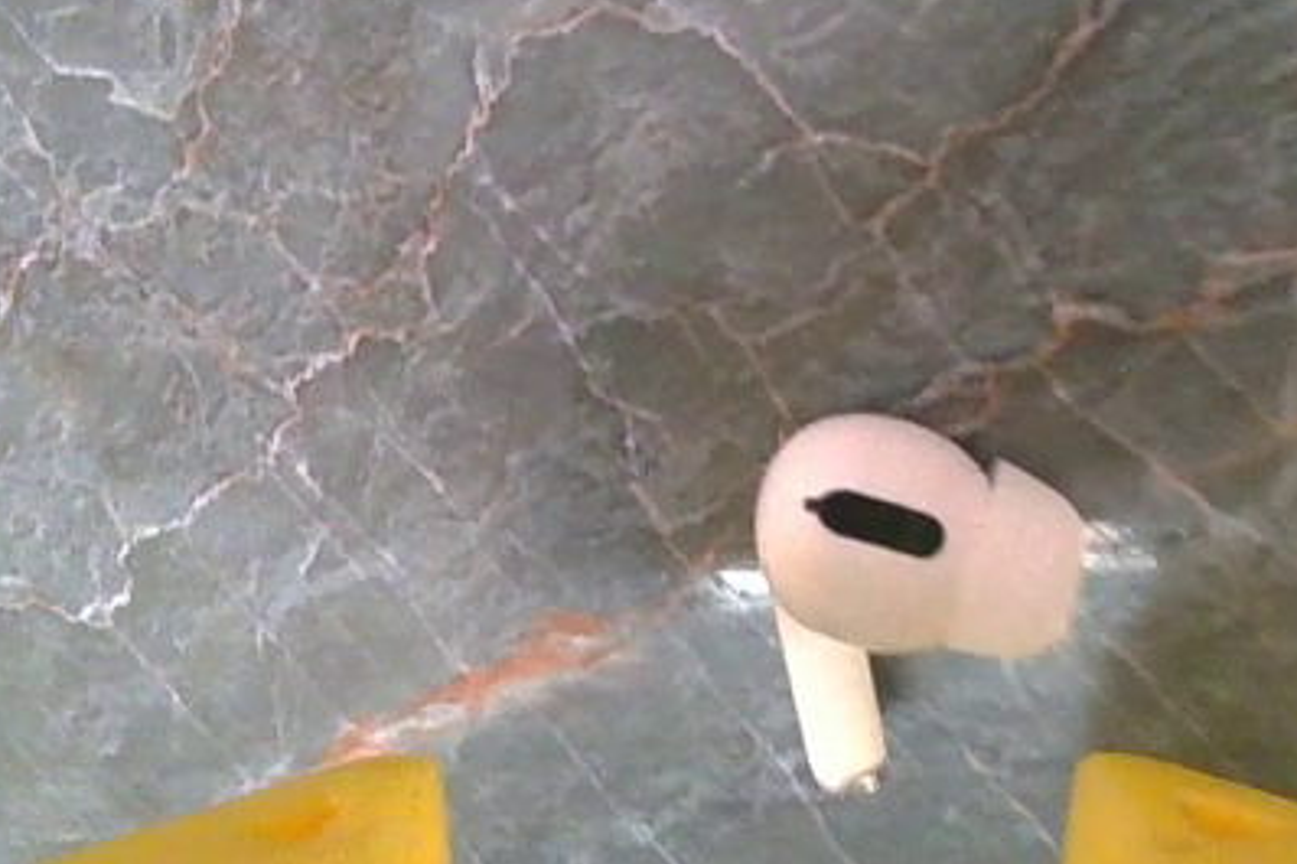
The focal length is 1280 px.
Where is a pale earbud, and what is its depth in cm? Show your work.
Pixel: (901, 559)
Opposite edges: (775, 620), (1086, 544)
Apparent size = √((1086 - 775)² + (620 - 544)²) = 320 px
Actual size ≈ 2.2 cm
Depth = focal length × actual size / apparent size = 1280 × 2.2 / 320 = 8.8 cm
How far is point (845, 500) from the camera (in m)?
0.09
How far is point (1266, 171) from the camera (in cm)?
7.5
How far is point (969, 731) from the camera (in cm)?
10.0
